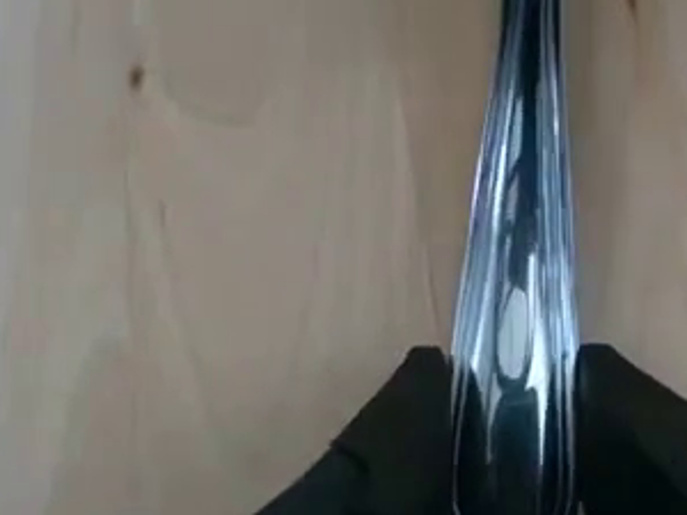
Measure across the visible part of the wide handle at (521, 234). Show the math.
Real size ≈ 1.3 cm
Opposite edges: (470, 234), (571, 234)
Apparent size = 571 - 470 = 101 px
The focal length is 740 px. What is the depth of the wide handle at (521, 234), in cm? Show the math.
Distance = focal length × real size / apparent size = 740 × 1.3 / 101 = 9.5 cm
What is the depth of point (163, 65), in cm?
10.8
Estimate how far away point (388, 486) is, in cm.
6.3
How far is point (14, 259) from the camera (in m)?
0.104
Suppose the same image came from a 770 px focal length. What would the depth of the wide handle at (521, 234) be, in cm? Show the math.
Distance = focal length × real size / apparent size = 770 × 1.3 / 101 = 9.9 cm
